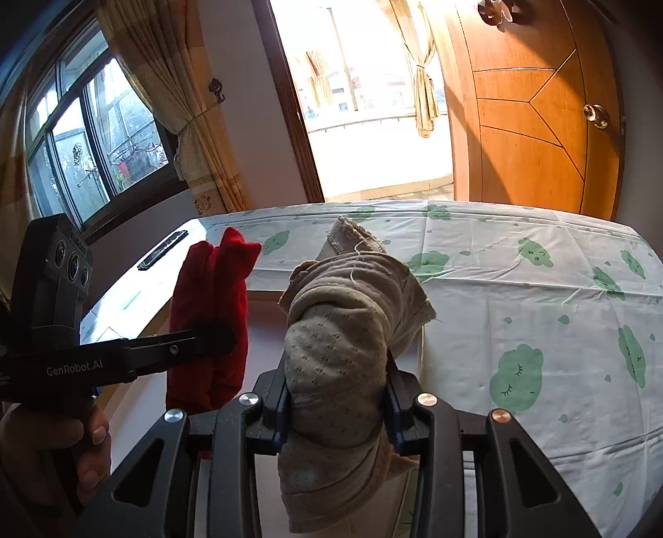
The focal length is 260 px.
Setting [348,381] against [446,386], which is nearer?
[348,381]

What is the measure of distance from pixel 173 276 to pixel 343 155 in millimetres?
1953

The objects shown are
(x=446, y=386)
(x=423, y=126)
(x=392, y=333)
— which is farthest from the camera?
(x=423, y=126)

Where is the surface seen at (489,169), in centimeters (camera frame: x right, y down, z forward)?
(54.7, -41.4, 71.9)

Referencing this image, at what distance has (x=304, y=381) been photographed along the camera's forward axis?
7.1 centimetres

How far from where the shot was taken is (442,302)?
19.4 centimetres

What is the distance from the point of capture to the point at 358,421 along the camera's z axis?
7.0cm

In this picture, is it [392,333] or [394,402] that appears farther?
[392,333]

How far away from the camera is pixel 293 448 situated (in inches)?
2.75

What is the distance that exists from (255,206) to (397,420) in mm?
1009

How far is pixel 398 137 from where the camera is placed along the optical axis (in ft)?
6.18

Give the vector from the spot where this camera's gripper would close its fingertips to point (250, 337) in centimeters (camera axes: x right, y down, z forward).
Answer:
(-7.3, 0.8, 7.8)

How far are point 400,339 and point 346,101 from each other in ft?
7.16

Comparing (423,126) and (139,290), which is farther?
(423,126)

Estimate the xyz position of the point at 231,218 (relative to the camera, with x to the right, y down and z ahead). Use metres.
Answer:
(-0.214, -0.139, 0.483)

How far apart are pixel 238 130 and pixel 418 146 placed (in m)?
1.74

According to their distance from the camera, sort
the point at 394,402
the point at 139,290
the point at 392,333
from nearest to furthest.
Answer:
1. the point at 394,402
2. the point at 392,333
3. the point at 139,290

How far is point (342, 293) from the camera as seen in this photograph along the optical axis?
84 mm

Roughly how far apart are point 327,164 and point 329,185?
191 millimetres

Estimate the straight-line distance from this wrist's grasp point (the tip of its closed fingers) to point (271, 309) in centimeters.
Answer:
12.1

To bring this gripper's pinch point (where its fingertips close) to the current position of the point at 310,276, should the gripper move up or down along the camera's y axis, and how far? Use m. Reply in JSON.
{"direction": "up", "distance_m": 0.040}

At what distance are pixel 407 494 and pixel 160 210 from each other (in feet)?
4.00

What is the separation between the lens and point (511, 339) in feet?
0.49

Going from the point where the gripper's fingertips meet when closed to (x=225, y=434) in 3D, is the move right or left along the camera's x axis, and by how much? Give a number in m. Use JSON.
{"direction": "left", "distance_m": 0.028}

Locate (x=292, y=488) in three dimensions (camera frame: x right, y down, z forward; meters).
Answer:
(-0.015, 0.072, 0.068)

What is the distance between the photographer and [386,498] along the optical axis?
92 millimetres

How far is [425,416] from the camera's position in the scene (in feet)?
0.20
